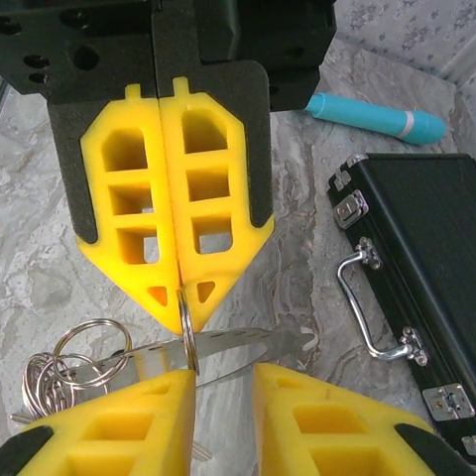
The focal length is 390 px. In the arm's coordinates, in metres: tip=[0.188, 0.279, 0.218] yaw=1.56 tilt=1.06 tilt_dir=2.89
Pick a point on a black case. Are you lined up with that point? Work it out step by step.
Black case: at (451, 273)
Where the gripper would land if lowered straight down: (106, 450)
Offset right in the picture: about 0.282 m
Offset up in the picture: about 0.143 m
Picture right, in the arm's axes = (cos(yaw), sin(yaw)) = (cos(1.56), sin(1.56)) = (0.011, 1.000)
Picture up, in the arm's axes = (-sin(yaw), cos(yaw)) = (-1.000, 0.011)
Move = offset right * picture right + offset up * picture up = 0.282 * (0.011, 1.000) + 0.143 * (-1.000, 0.011) = (-0.140, 0.284) m
Goal = tip + move = (0.188, 0.279) + (-0.140, 0.284) = (0.048, 0.563) m
Distance to move = sqrt((-0.140)^2 + 0.284^2) = 0.317 m
Lined up (within 0.02 m)? 0.317 >= 0.02, so no
